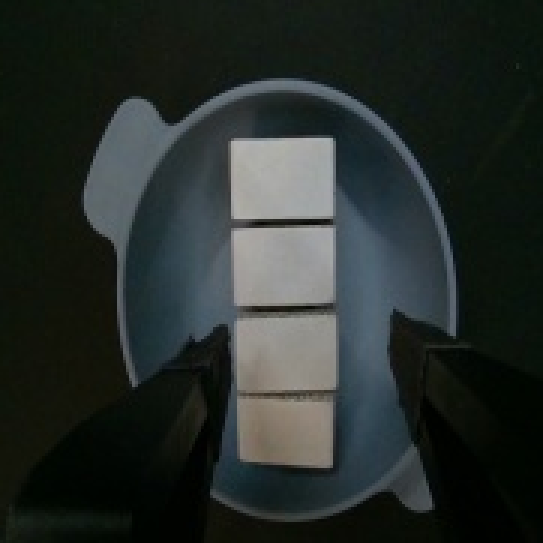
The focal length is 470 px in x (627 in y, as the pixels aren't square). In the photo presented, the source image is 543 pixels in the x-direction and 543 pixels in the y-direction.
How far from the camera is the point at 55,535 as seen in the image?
0.232 ft

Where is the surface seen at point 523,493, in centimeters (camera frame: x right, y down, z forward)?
(4.2, 2.8, 7.6)

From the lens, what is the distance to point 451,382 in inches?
3.97

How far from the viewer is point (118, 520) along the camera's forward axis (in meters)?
0.071

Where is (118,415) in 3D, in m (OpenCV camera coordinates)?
(-0.030, 0.021, 0.094)

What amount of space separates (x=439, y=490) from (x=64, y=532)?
0.276 feet

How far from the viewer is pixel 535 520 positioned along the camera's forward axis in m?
0.073

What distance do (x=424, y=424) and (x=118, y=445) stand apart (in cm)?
7.7

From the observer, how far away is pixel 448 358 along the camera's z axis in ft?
0.354

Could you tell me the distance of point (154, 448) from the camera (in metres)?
0.083

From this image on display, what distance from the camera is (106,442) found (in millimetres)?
85

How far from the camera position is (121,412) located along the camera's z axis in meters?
0.095

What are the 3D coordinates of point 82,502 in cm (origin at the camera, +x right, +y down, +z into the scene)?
(-2.9, 2.7, 7.2)

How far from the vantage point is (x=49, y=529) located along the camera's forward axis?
0.071 m
